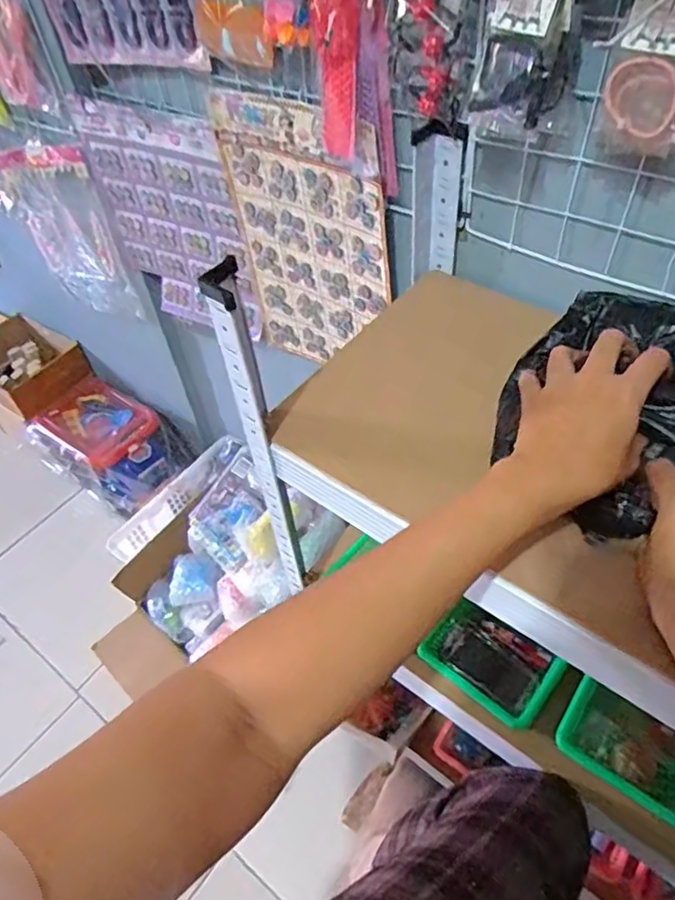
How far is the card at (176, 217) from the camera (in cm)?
91.3
